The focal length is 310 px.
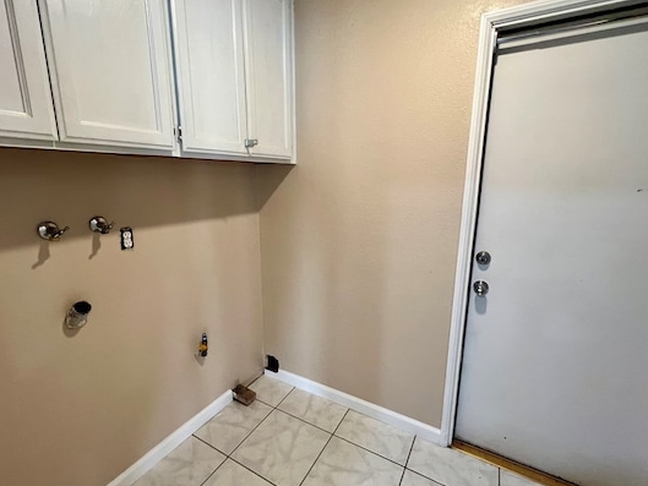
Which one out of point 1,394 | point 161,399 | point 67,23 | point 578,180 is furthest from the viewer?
point 161,399

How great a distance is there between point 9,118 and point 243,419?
1732 mm

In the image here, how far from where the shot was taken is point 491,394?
157 centimetres

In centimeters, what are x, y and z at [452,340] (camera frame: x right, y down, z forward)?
(61, 47, 152)

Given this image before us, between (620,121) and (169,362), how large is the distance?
215 centimetres

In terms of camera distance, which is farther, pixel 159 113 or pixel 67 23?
pixel 159 113

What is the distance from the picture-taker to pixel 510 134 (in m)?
1.33

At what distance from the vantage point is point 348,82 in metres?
1.52

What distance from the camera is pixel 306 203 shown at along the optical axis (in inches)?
69.4

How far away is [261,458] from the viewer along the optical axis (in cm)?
154

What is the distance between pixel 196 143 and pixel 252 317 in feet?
4.08

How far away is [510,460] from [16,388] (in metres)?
2.13

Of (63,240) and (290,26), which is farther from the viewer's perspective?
(290,26)

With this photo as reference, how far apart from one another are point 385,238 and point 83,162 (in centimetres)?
131

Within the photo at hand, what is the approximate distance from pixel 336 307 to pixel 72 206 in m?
1.33

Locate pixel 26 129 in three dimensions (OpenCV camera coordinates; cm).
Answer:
(-74, -28, 73)

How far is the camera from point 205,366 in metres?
1.72

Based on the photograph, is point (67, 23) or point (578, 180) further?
point (578, 180)

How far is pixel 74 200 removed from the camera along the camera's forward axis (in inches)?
42.6

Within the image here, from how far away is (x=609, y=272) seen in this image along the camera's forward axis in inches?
50.4

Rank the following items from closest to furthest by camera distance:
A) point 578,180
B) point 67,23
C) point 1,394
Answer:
point 67,23 → point 1,394 → point 578,180

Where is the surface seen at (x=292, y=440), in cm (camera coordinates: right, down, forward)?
(-18, 106, 166)

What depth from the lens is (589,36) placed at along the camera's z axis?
1.19 meters
